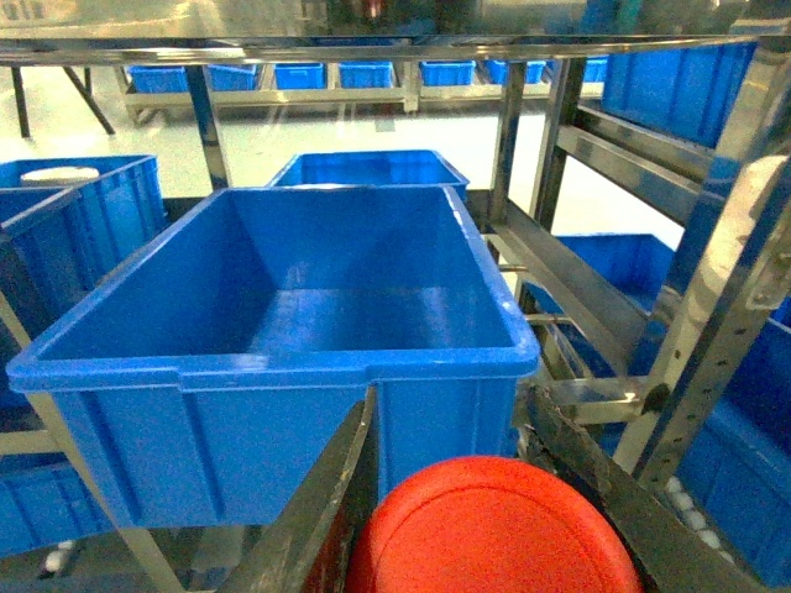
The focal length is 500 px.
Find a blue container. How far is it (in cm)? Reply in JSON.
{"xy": [207, 371], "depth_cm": 31.4}
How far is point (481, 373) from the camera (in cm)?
32.8
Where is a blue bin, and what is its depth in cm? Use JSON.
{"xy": [377, 167], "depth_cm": 116.3}
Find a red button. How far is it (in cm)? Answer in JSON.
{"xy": [476, 524], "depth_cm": 6.6}
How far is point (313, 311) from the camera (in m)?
0.75
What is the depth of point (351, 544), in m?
0.07
